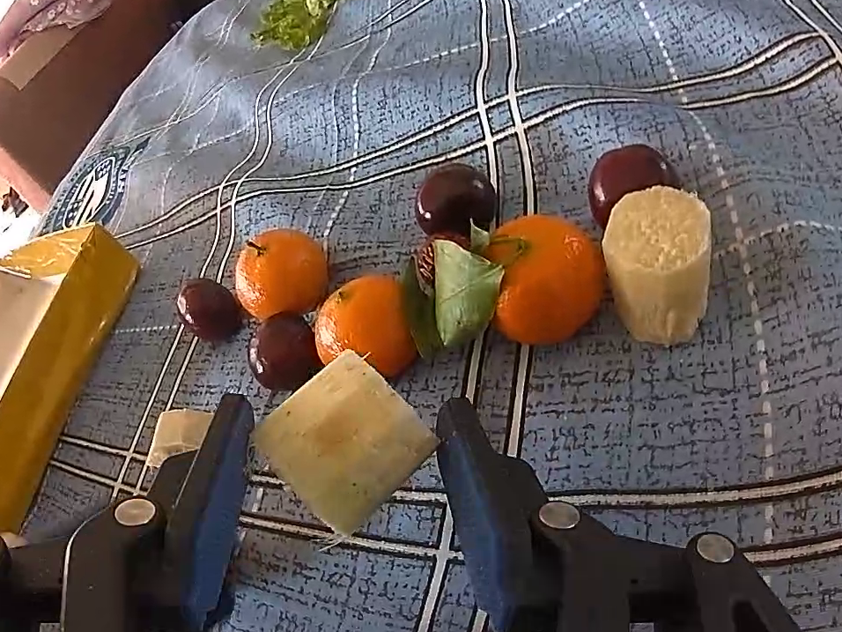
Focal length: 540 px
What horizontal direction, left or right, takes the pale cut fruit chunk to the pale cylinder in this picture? Right
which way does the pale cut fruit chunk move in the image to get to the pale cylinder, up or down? Up
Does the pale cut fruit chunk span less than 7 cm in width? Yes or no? Yes
